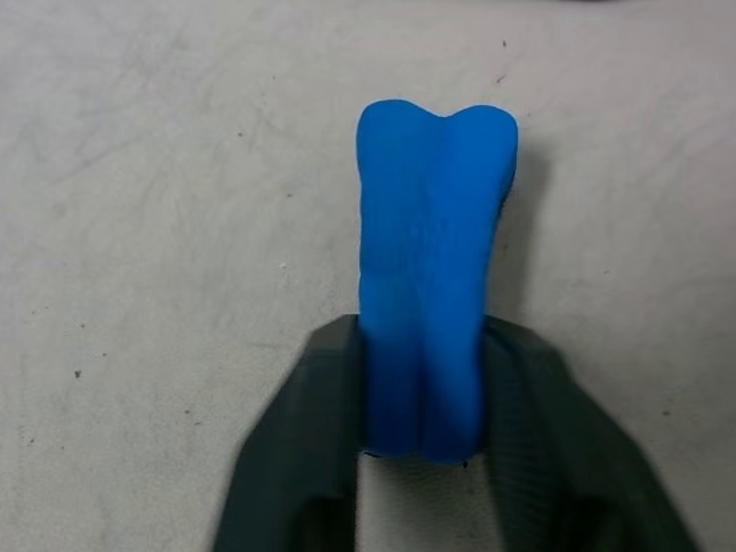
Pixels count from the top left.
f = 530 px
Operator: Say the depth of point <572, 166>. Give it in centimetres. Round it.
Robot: 13 centimetres
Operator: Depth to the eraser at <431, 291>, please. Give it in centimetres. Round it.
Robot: 9 centimetres
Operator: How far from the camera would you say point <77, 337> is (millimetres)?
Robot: 116 millimetres
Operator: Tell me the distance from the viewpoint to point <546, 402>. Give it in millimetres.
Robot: 70 millimetres
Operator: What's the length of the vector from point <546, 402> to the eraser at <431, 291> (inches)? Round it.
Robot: 1 inch
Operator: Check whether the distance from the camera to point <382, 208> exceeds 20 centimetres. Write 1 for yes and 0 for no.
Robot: 0
